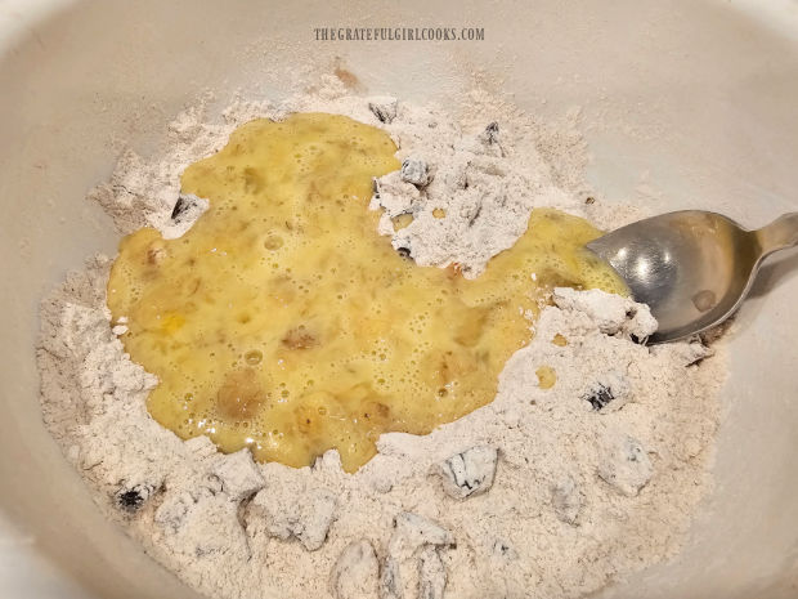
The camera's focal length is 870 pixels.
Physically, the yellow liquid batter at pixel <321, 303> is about 18 cm in length.
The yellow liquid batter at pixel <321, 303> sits 30 cm from the camera.
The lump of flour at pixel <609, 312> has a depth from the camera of 29 cm.
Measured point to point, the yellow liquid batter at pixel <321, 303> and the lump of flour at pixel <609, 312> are 10 cm apart.
